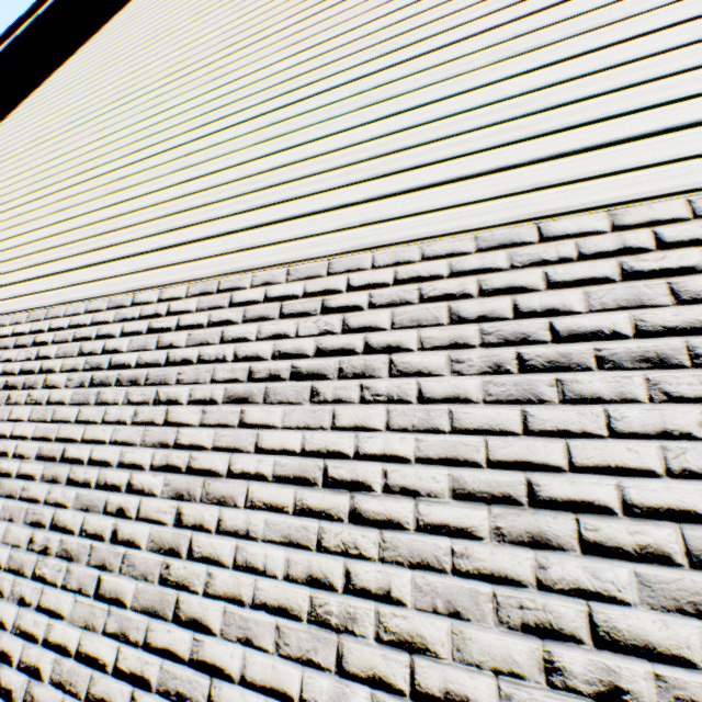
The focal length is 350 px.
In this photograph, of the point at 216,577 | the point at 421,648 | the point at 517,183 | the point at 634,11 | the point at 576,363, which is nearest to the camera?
the point at 421,648

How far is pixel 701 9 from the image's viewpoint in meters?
1.65

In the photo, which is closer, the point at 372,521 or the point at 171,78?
the point at 372,521

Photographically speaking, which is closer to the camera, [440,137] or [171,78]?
[440,137]

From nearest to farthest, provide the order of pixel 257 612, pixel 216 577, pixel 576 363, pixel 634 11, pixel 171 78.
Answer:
pixel 576 363
pixel 257 612
pixel 216 577
pixel 634 11
pixel 171 78

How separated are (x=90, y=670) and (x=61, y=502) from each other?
34.0 inches

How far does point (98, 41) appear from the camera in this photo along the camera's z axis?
18.2ft

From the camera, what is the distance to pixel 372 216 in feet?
6.34

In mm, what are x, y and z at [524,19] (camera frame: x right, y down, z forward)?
(1029, -1964, 2078)

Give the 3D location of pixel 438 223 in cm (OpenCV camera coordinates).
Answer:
(44, -64, 175)

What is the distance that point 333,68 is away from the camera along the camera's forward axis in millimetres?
2656

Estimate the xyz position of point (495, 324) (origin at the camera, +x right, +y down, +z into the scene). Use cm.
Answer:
(60, -11, 145)

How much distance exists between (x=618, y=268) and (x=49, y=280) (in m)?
4.06

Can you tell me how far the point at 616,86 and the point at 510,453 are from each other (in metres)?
1.81

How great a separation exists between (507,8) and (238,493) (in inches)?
126

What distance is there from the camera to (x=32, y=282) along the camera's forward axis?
3189mm

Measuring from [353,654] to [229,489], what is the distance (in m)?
0.81

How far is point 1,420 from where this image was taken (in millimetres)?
2529

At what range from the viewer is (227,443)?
1721 millimetres

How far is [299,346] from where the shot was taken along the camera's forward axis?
5.85 feet

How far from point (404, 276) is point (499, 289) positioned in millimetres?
439

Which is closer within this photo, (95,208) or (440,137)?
(440,137)

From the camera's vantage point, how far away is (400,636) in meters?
1.17
